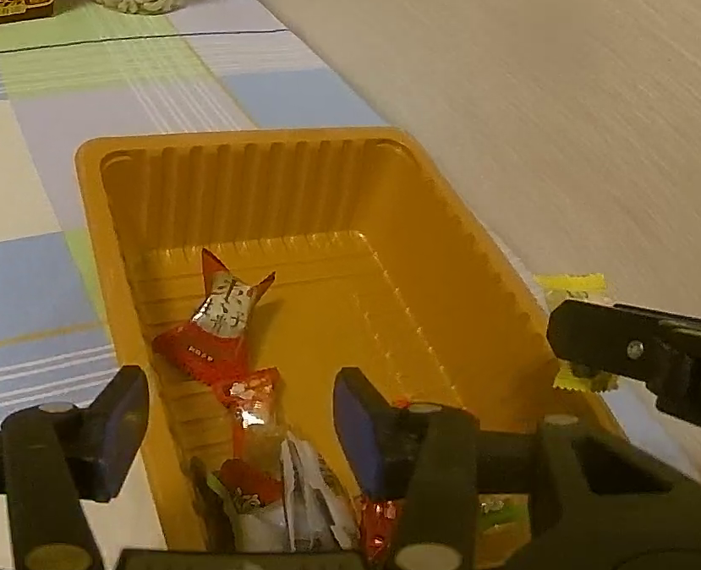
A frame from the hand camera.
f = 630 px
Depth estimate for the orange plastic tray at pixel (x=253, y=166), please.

Approximately 350 millimeters.

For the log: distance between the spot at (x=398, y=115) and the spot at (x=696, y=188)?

Straight line: 262 millimeters.

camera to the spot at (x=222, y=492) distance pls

It's roughly 234 millimeters from the lens.

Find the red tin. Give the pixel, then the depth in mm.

The camera can't see the red tin from here.

